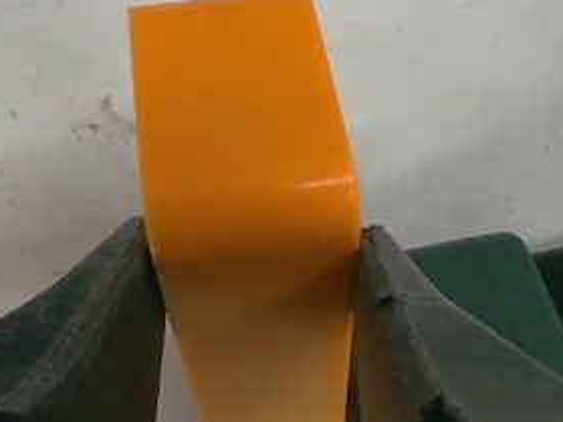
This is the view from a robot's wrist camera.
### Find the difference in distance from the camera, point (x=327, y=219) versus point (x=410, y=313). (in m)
Estimated 0.024 meters.

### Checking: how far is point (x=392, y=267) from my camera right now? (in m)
Depth: 0.119 meters.

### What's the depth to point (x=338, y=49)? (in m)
It's 0.333 meters away.

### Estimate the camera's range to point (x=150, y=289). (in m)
About 0.128 meters.

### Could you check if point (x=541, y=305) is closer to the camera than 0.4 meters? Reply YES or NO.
YES

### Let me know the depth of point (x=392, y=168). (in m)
Roughly 0.342 meters.

